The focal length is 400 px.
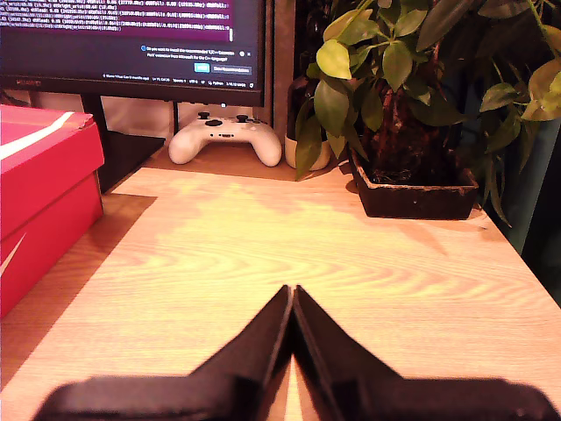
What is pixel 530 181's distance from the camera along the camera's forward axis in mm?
493

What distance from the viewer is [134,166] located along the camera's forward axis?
1.828 feet

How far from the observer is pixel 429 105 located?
409mm

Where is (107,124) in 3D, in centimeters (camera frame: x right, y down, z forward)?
(-29.0, -13.9, 65.2)

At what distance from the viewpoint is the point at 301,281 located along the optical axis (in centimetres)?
36.0

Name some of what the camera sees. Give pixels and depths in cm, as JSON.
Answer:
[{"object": "white game controller", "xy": [225, 139], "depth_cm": 58.5}, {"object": "potted plant", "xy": [420, 189], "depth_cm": 43.4}]

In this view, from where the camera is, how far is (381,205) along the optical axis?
451 mm

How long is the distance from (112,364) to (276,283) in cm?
14.3

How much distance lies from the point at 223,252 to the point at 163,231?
0.08m

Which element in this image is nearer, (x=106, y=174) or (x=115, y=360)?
(x=115, y=360)

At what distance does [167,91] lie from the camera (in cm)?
45.0

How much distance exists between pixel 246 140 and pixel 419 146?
0.793ft

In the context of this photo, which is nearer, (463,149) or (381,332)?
(381,332)

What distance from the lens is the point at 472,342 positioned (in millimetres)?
306

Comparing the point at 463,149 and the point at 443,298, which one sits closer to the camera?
the point at 443,298

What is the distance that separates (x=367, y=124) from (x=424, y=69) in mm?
80

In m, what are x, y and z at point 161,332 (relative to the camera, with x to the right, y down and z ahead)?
(-0.094, 0.093, 0.305)

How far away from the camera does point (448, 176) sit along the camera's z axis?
0.50m
